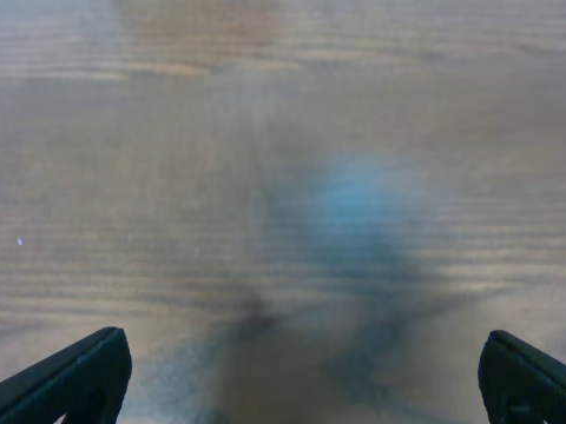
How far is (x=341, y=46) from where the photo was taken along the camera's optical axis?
299 mm

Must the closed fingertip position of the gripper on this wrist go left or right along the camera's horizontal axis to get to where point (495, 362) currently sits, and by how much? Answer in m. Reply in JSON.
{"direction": "right", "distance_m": 0.046}

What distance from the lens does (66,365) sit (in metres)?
0.074

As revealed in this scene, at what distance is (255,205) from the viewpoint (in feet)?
0.762

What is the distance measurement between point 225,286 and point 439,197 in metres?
0.137

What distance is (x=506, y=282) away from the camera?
201 mm

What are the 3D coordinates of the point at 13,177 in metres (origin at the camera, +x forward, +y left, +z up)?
(0.251, 0.172, 0.022)

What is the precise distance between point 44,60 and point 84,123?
0.082m

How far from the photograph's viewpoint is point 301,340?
0.634ft

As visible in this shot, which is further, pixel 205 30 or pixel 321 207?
pixel 205 30

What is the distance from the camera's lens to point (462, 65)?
0.282 meters

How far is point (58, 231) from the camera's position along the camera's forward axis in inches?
9.08

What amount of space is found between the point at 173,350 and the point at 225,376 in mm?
30

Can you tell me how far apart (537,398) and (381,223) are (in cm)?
15.5

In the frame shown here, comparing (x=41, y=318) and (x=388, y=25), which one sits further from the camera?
(x=388, y=25)

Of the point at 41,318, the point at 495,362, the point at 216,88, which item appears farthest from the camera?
the point at 216,88

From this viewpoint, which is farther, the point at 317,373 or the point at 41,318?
the point at 41,318

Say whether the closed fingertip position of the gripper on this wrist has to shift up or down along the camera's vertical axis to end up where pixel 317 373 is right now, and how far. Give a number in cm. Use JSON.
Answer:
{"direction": "down", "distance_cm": 4.5}

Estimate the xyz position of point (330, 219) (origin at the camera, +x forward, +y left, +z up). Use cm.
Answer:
(22.5, -2.8, -0.5)

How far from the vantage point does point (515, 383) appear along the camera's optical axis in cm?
7.7

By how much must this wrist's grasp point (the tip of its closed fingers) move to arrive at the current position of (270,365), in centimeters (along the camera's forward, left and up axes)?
(9.3, 1.0, -4.2)

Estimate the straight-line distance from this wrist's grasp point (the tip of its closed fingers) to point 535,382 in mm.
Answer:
51

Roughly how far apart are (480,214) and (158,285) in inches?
7.44

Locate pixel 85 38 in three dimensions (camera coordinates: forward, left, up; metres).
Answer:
(0.317, 0.160, 0.142)

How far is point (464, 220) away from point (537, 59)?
164 millimetres

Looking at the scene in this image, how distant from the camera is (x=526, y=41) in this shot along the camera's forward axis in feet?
0.959

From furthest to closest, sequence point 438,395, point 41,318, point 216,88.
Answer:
point 216,88 > point 41,318 > point 438,395
